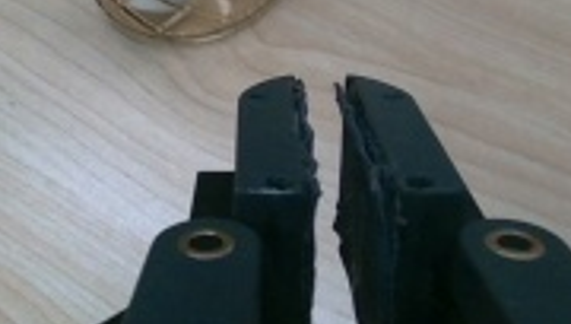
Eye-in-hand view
Operator: Depth reading at the spot at <229, 303>? A rough figure will do.
Robot: 63 millimetres.
Operator: Estimate the real-world distance between the spot at <483, 192> and the spot at <45, 87>. A rough figure will do.
Robot: 135 millimetres.
Operator: Estimate how far from the lens the spot at <11, 119> is. A rough figure will do.
Robot: 210 millimetres.
Operator: Work out how far the spot at <55, 201> is from the camera's viewpoint. A rough figure will do.
Robot: 196 millimetres.
Operator: How much distance separates the camera from the spot at <33, 249>? A rough figure will do.
Robot: 189 millimetres.
Operator: So which is further, the spot at <106, 274> or the spot at <45, 87>?
Robot: The spot at <45, 87>.
Operator: In this picture, how far from the camera is the spot at <483, 192>? A rough figure will do.
Robot: 187 millimetres.
Operator: How far is the spot at <106, 274> located from the spot at <55, 201>? A rough figure will do.
Robot: 28 millimetres.
